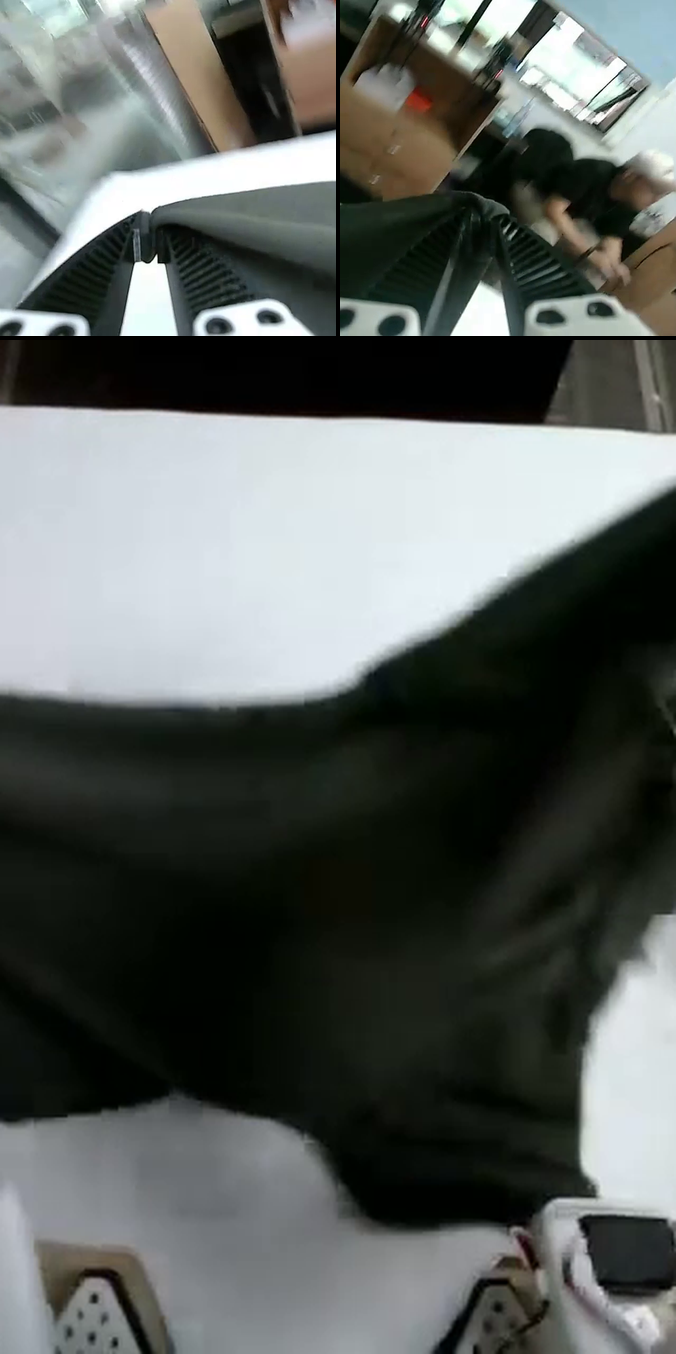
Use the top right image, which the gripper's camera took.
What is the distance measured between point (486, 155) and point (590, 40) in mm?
1123

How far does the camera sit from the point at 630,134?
2.548m

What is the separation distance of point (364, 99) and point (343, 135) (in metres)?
0.215

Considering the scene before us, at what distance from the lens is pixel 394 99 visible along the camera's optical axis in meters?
1.535

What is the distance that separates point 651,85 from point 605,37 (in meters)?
0.501

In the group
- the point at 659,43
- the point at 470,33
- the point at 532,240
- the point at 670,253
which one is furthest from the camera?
the point at 659,43

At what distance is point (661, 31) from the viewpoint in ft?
7.315

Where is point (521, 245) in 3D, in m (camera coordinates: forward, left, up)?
(0.108, -0.005, -0.027)

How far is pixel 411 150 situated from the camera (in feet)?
4.547

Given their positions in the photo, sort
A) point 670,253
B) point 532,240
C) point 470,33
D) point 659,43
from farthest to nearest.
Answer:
point 659,43 > point 470,33 > point 670,253 > point 532,240

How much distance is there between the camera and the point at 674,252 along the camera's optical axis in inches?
59.69

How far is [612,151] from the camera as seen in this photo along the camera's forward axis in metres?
2.615

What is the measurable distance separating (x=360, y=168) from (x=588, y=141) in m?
1.777

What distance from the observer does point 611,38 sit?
226.8 centimetres

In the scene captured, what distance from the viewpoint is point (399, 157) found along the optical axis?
1.404 metres

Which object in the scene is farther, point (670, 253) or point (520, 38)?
point (520, 38)

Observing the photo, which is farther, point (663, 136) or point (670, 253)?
point (663, 136)

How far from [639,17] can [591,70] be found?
0.451m

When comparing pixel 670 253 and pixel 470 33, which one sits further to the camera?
pixel 470 33

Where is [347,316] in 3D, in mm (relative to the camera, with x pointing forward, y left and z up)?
(71, 36, -34)

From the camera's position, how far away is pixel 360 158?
1.448m

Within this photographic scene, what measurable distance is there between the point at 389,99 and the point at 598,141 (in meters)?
1.702

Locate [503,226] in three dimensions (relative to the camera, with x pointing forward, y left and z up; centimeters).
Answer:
(11.9, 0.2, -2.2)
